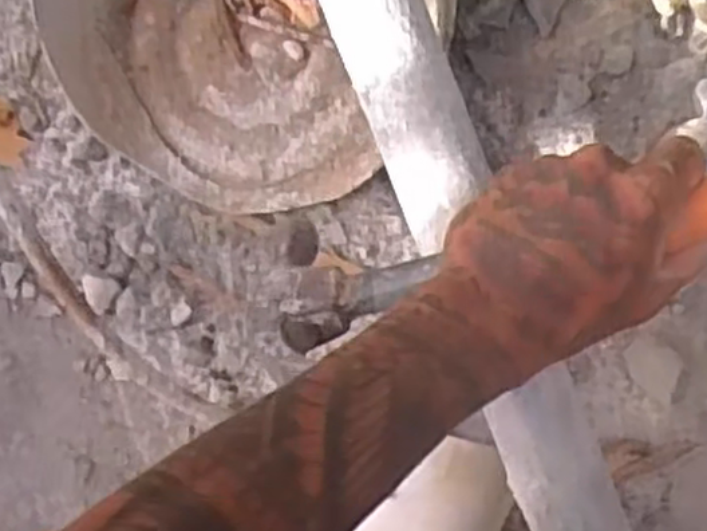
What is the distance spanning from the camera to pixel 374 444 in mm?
344

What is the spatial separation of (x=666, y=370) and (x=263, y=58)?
0.304 metres

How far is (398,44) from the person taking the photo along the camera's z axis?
464 millimetres

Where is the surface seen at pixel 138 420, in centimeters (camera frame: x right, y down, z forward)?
(-13.4, 9.8, 62.7)

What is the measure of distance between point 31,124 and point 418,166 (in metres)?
0.280

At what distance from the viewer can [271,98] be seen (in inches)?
23.47

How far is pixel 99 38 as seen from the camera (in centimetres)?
60.0

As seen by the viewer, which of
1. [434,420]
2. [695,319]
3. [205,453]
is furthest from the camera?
[695,319]

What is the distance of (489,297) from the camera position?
0.394 m

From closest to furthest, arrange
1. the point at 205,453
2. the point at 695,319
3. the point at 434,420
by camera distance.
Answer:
the point at 205,453, the point at 434,420, the point at 695,319

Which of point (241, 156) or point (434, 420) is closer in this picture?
point (434, 420)

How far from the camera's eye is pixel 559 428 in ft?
1.521

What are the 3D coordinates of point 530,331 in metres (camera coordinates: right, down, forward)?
(0.071, 0.027, 0.389)

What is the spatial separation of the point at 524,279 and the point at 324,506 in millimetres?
129

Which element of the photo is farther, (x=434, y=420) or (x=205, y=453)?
(x=434, y=420)

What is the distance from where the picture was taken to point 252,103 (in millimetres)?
597

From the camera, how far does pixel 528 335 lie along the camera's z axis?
1.272 feet

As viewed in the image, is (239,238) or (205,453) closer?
(205,453)

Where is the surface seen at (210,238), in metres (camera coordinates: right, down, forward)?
(-0.086, -0.016, 0.616)

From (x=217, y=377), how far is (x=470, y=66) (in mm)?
243

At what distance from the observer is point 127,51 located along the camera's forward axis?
1.989ft

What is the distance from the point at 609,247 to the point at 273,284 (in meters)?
0.167

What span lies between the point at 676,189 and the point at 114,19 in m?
0.359
